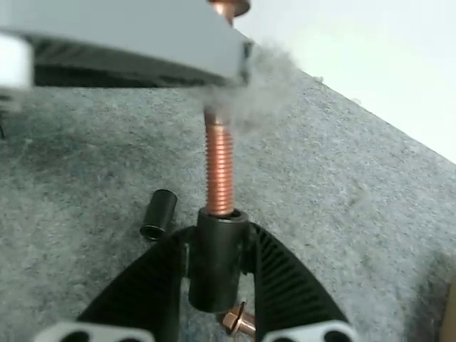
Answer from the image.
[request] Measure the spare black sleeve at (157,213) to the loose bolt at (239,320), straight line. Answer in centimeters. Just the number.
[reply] 8.4
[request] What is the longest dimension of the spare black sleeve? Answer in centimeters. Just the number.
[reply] 3.7
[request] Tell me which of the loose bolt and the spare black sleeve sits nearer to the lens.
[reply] loose bolt
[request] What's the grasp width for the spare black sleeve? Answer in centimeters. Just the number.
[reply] 1.8
